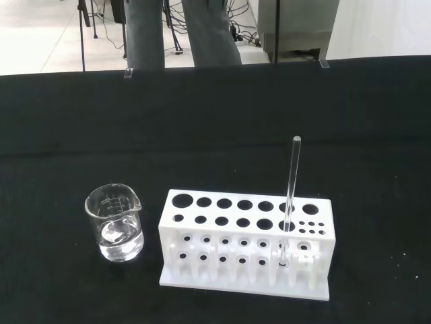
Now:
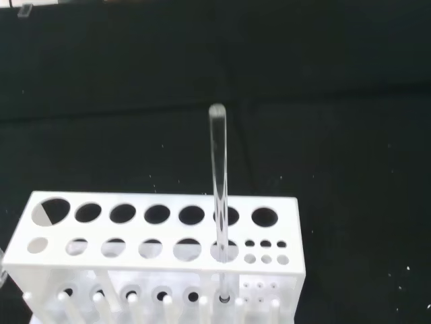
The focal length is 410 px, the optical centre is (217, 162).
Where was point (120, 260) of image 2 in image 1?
[227, 228]
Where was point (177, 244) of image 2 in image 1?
[258, 221]
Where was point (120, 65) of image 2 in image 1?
[201, 114]
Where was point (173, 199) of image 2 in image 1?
[253, 197]
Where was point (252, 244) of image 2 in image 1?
[303, 223]
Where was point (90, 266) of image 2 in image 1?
[210, 230]
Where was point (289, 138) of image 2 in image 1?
[324, 168]
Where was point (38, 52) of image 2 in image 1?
[143, 104]
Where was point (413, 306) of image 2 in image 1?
[406, 275]
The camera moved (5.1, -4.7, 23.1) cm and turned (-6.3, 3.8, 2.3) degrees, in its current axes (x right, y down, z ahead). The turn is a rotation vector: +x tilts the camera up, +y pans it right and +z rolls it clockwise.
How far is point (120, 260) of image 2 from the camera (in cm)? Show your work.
Match in image 1: (227, 228)
Lens distortion: small
Corrected for the turn = (227, 228) rotated by (6.3, -3.8, -2.3) degrees = (202, 182)
Parallax in x = 202 - 120 = 82 px
Pixels from centre = 202 - 217 = -15 px
Depth = (focal length · move right - pixels from centre · move ahead) / parallax = (410 · 5.1 - (-15) · 23.1) / 82 = (2091 - (-346.5)) / 82 = 2437.5 / 82 = 29.7 cm
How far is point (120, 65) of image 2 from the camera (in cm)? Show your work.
Match in image 1: (201, 114)
Lens distortion: small
Corrected for the turn = (201, 114) rotated by (6.3, -3.8, -2.3) degrees = (170, 68)
Parallax in x = 170 - 120 = 50 px
Pixels from centre = 170 - 217 = -47 px
Depth = (focal length · move right - pixels from centre · move ahead) / parallax = (410 · 5.1 - (-47) · 23.1) / 50 = (2091 - (-1085.7)) / 50 = 3176.7 / 50 = 63.5 cm
